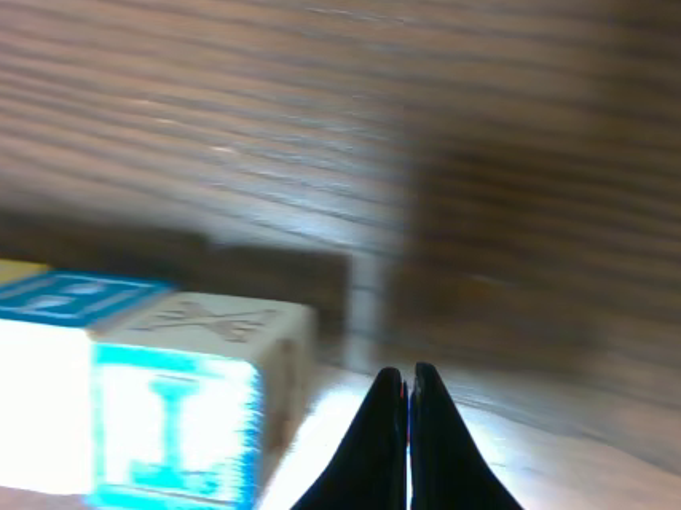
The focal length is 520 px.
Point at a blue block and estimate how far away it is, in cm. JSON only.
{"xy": [174, 397], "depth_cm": 8.2}
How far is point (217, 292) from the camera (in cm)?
11.2
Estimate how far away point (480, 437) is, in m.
0.109
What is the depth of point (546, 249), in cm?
10.2
